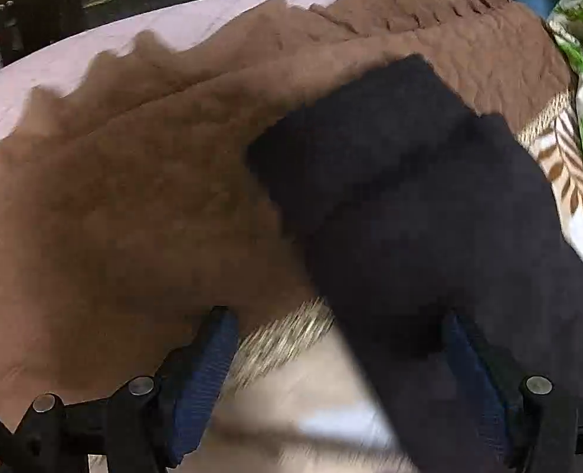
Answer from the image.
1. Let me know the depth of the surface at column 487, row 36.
approximately 8 inches
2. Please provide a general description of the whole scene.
A dark piece of cloth lies across brown fabric with a scalloped edge and a glittery, gold-coloured band. Pale fabric with a brown leaf pattern is visible at the right. Dark gripper parts extend into view from the lower edge.
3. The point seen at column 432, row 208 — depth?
approximately 5 inches
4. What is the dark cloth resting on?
The dark cloth is resting on brown and pale patterned fabric.
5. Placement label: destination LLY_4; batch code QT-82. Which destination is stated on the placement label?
The stated destination is LLY_4.
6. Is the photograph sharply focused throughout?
No, the photograph is noticeably blurred.
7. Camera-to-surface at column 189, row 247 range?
approximately 5 inches
